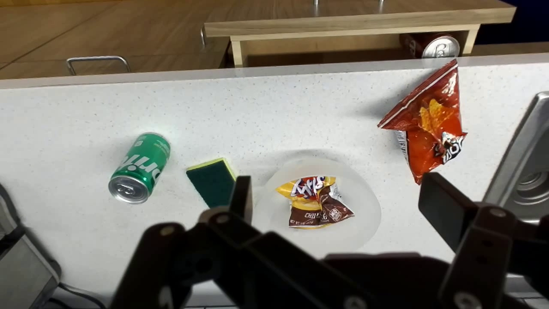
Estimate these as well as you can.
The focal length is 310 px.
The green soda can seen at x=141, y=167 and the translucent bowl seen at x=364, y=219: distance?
356 millimeters
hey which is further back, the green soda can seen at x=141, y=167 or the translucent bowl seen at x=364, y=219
the translucent bowl
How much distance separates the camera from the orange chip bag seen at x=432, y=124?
416 millimeters
